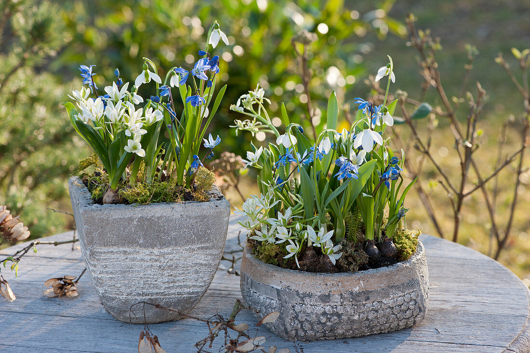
### Distance, the textured pot rim at [330, 278] to the cluster of white blossoms at [117, 114]?
1. 16.5 centimeters
2. 71.8 centimeters
3. 149.7 centimeters
4. 34.4 centimeters
4. 34.4 centimeters

### What distance is the textured pot rim at [330, 278] from the camera at?
1. 195.7 centimeters
2. 94.7 centimeters
2. 94.7 centimeters

### distance camera the green leaf at [332, 111]
1. 60.5 centimeters
2. 104.7 centimeters
2. 104.7 centimeters

### depth from camera for the concrete planter at [337, 298]
1. 306.1 centimeters
2. 94.7 centimeters
3. 170.3 centimeters
2. 94.7 centimeters

### Need depth of the cluster of white blossoms at [117, 114] from the camera.
1. 289.4 centimeters
2. 94.5 centimeters
3. 165.4 centimeters
2. 94.5 centimeters

